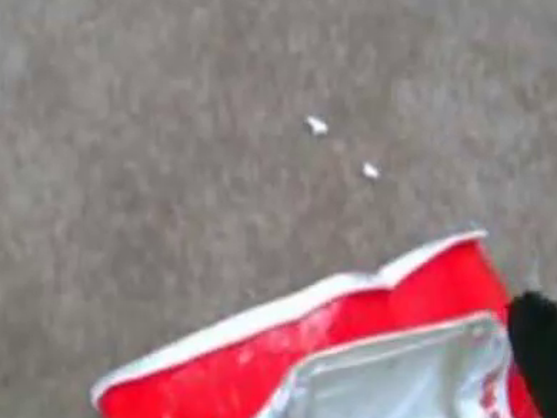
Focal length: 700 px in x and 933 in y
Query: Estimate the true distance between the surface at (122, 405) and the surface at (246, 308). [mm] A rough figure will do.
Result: 64 mm
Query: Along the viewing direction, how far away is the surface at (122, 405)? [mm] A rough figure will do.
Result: 246 mm
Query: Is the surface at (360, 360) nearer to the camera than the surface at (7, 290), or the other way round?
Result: The surface at (360, 360)
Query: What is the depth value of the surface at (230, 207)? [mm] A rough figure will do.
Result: 313 mm
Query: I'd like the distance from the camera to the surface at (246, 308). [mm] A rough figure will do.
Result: 288 mm
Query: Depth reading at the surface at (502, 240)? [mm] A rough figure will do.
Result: 319 mm
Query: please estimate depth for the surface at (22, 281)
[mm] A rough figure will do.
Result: 283 mm
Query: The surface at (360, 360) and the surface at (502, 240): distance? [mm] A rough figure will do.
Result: 135 mm
